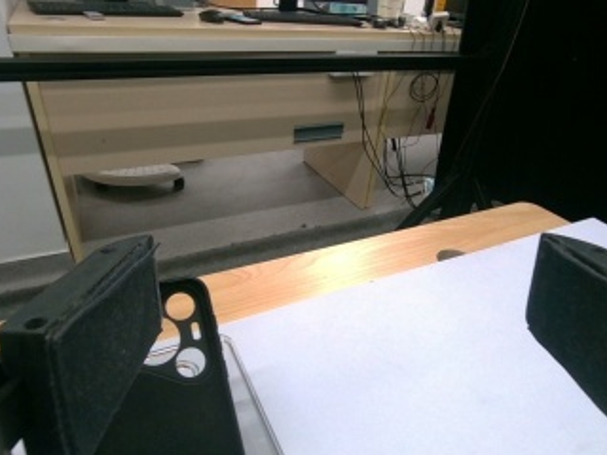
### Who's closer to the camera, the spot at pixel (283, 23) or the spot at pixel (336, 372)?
spot at pixel (336, 372)

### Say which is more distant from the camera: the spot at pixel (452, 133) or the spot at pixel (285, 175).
spot at pixel (285, 175)

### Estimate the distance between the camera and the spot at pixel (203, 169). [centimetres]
211

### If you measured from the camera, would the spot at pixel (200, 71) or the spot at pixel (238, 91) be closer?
spot at pixel (200, 71)

